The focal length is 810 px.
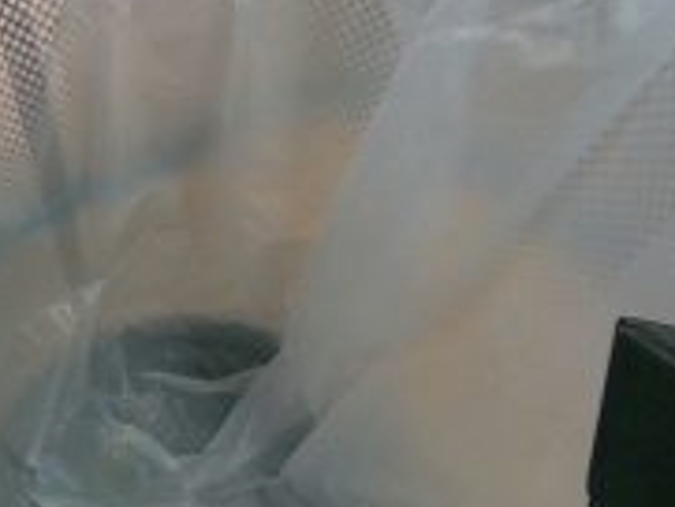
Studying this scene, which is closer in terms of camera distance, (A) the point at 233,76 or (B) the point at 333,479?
(A) the point at 233,76

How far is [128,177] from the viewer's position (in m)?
0.27

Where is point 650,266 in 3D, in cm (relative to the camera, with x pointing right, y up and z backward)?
(6.6, -0.3, -19.2)

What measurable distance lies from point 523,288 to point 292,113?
0.263 feet

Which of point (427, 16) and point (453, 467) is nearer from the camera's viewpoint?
point (427, 16)

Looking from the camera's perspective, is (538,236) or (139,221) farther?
(139,221)

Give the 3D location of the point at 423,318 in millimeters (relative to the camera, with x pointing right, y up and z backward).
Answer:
(26, -21, -271)

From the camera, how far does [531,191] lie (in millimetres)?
214

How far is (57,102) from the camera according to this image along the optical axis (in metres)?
0.22

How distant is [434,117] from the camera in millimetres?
210

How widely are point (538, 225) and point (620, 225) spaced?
0.087ft

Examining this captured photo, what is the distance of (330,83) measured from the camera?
22.2 centimetres

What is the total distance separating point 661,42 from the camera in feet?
0.57

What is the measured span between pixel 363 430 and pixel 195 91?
14.2 cm

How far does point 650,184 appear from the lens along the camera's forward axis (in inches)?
7.44

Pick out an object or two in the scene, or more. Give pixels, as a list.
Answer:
- clear plastic bag [132, 326]

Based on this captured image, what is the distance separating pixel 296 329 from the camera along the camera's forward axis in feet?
1.06

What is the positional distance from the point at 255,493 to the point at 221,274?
0.10 meters
